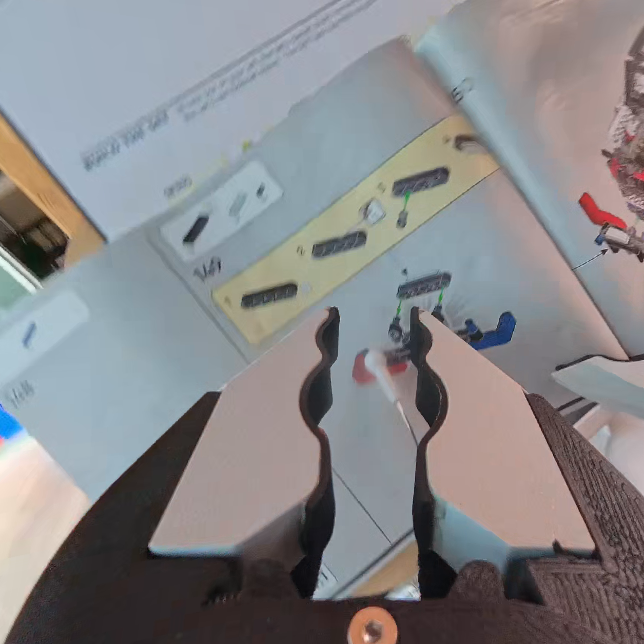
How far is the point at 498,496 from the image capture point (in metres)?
0.066

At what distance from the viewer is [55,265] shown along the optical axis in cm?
450.3

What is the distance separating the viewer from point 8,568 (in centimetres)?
230.5

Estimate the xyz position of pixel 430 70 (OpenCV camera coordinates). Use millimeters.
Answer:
(54, -117, 200)

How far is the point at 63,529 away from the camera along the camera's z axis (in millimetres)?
2309

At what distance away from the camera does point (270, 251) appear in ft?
0.633

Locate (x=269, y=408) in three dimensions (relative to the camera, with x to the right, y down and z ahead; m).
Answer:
(-0.010, 0.020, 0.092)

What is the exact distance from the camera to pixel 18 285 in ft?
12.149

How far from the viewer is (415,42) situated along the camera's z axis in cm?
21.4

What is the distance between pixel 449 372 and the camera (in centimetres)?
9.8

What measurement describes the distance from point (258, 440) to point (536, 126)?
197 mm

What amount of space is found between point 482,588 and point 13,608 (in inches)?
106.03

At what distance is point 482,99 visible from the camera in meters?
0.193

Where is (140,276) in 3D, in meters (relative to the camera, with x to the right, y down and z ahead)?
(-0.079, -0.019, 0.204)
